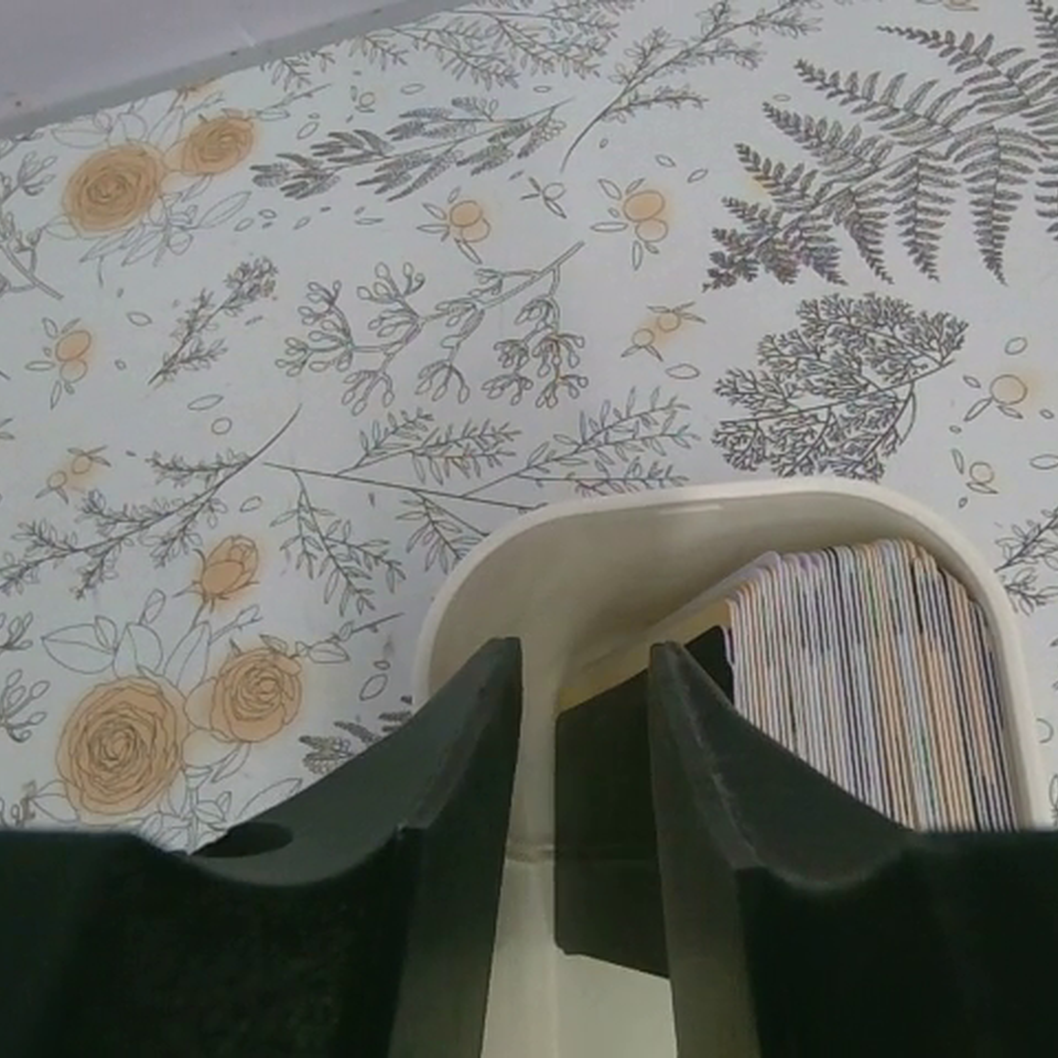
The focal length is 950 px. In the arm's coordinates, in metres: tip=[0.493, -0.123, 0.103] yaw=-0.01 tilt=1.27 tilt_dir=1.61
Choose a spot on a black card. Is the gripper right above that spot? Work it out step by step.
Black card: at (605, 818)
Where the gripper would land: (627, 720)
Error right in the image: about -0.007 m
Error up in the image: about -0.018 m
Image right, in the arm's axes = (cos(yaw), sin(yaw)) = (cos(-0.01), sin(-0.01)) = (1.000, -0.010)
Image up, in the arm's axes = (-sin(yaw), cos(yaw)) = (0.010, 1.000)
Move = error right * image right + error up * image up = -0.007 * (1.000, -0.010) + (-0.018) * (0.010, 1.000) = (-0.007, -0.018) m
New position = tip + move = (0.493, -0.123) + (-0.007, -0.018) = (0.486, -0.141) m
Distance to move = sqrt((-0.007)^2 + (-0.018)^2) = 0.019 m
Lined up (within 0.02 m)? 0.019 < 0.02, so yes
